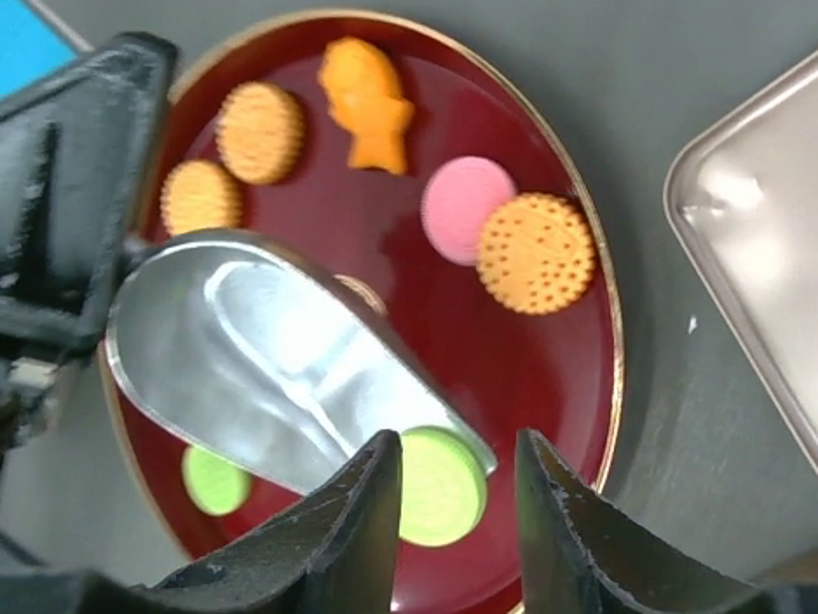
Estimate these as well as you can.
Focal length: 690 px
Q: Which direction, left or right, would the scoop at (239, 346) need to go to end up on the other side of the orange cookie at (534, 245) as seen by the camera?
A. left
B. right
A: B.
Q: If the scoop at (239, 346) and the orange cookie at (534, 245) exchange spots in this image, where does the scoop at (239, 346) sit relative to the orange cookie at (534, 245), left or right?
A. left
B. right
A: B.
